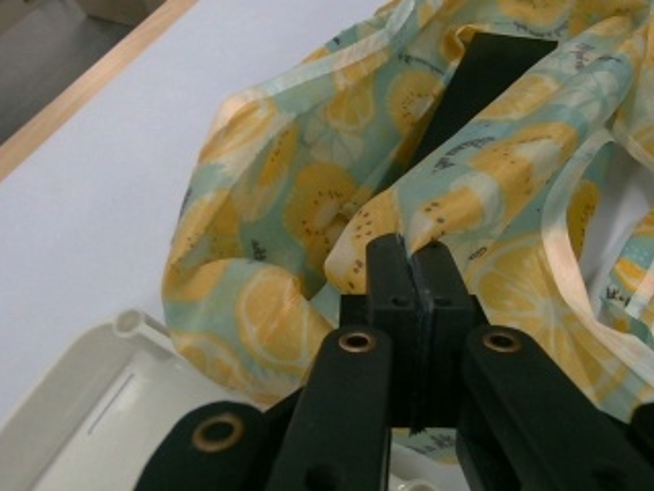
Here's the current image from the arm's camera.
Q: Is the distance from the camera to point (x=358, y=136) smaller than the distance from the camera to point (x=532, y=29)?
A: yes
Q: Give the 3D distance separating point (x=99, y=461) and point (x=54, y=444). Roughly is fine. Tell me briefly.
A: roughly 3 cm
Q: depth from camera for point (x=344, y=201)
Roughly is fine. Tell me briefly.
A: 21 cm or so.
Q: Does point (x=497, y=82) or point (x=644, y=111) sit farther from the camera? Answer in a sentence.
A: The more distant is point (x=497, y=82).
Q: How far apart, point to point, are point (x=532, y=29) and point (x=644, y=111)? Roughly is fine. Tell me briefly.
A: Close to 9 cm.
